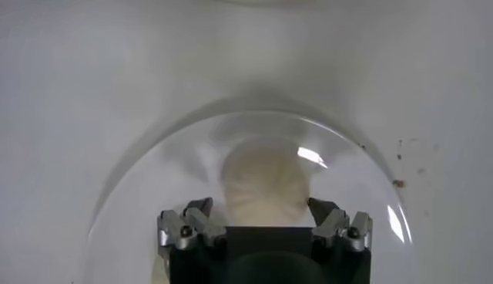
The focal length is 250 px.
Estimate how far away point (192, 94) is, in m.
0.249
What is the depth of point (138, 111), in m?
0.242
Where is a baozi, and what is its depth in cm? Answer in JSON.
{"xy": [266, 185], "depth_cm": 24.8}
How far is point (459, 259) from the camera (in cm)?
28.0
